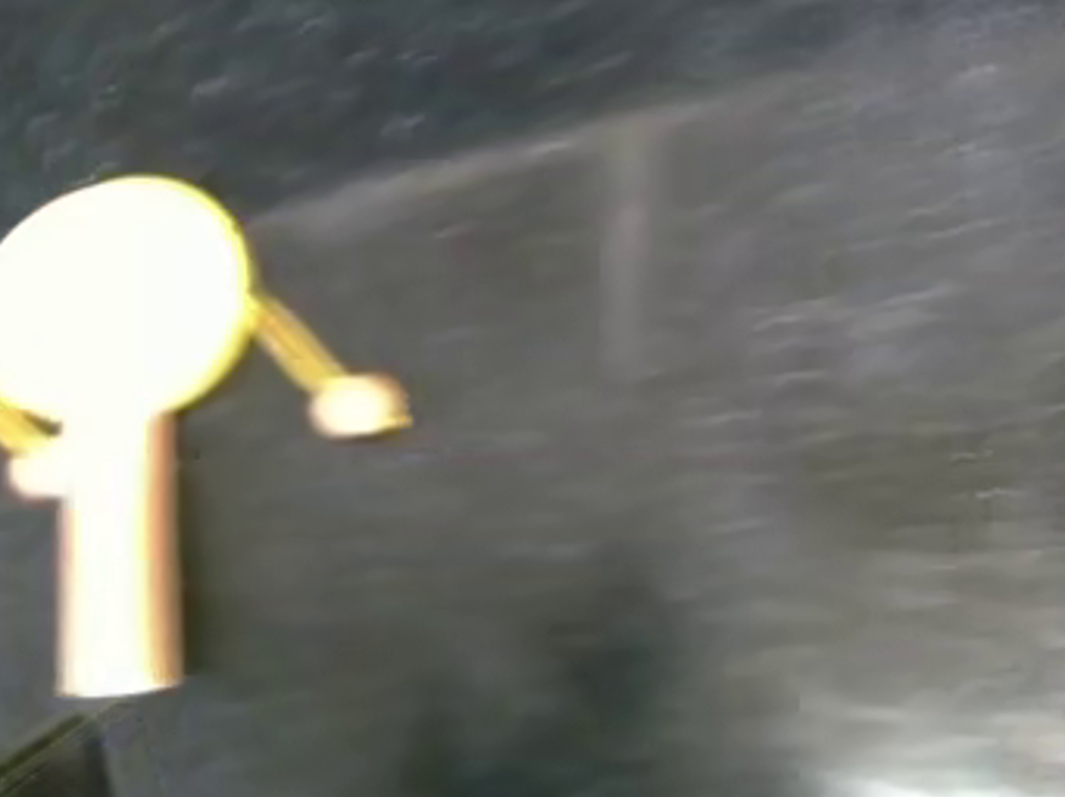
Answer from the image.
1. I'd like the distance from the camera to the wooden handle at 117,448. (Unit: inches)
7.4 inches
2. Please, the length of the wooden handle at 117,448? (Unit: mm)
51 millimeters
